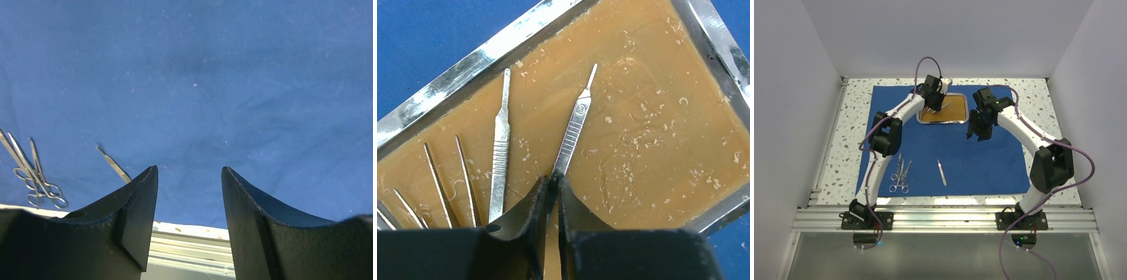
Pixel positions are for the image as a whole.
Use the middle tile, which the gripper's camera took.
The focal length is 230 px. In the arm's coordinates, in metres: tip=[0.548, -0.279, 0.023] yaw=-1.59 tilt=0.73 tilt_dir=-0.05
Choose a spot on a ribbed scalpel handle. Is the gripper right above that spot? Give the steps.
Ribbed scalpel handle: at (573, 131)
Where the gripper would land: (554, 178)
Gap right in the picture ≈ 0.012 m
Gap up in the picture ≈ 0.031 m
Picture right, in the arm's axes = (cos(yaw), sin(yaw)) = (cos(-1.59), sin(-1.59)) = (-0.019, -1.000)
Picture up, in the arm's axes = (-sin(yaw), cos(yaw)) = (1.000, -0.019)
Move = gap right × picture right + gap up × picture up = 0.012 × (-0.019, -1.000) + 0.031 × (1.000, -0.019) = (0.031, -0.013) m
New position = tip + move = (0.548, -0.279) + (0.031, -0.013) = (0.579, -0.292) m
Distance to move = √(0.031² + (-0.013)²) = 0.034 m
Lined up (within 0.02 m)? 0.034 ≥ 0.02, so no
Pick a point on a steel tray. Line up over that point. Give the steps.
Steel tray: at (464, 70)
Where the gripper would land: (554, 178)
Gap right in the picture ≈ -0.052 m
Gap up in the picture ≈ 0.067 m
Picture right, in the arm's axes = (cos(yaw), sin(yaw)) = (cos(-1.59), sin(-1.59)) = (-0.019, -1.000)
Picture up, in the arm's axes = (-sin(yaw), cos(yaw)) = (1.000, -0.019)
Move = gap right × picture right + gap up × picture up = -0.052 × (-0.019, -1.000) + 0.067 × (1.000, -0.019) = (0.068, 0.051) m
New position = tip + move = (0.548, -0.279) + (0.068, 0.051) = (0.616, -0.228) m
Distance to move = √(0.068² + 0.051²) = 0.085 m
Already lined up (within 0.02 m)? 0.085 ≥ 0.02, so no
